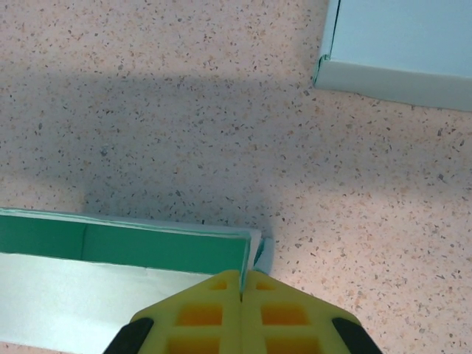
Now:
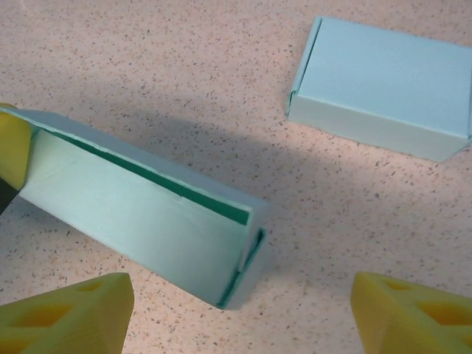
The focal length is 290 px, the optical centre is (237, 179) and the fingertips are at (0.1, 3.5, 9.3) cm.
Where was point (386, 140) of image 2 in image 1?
[453, 101]
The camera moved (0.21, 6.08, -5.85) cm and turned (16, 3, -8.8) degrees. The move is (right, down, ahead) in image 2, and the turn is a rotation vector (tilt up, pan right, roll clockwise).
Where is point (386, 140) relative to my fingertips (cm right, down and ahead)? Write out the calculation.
In image 1: (453, 101)
Lens distortion: small
With the camera's turn undone = (453, 101) rotated by (-16, -3, 8.8) degrees = (429, 215)
Disparity in y = 215 - 140 = 75 px
Pixels from centre = 215 - 179 = 36 px
Depth = (focal length * move down - pixels from centre * move ahead) / disparity = (290 * 6.08 - 36 * (-5.85)) / 75 = (1763.2 - (-210.6)) / 75 = 1973.8 / 75 = 26.3 cm
Right of the camera ~ 13.7 cm
Down from the camera ~ -3.6 cm
Offset = (right, down, depth) - fingertips = (13.7, -3.6, 26.3) - (0.1, 3.5, 9.3) = (13.6, -7.1, 17.0) cm
If I closed now, would that point be between the fingertips? no
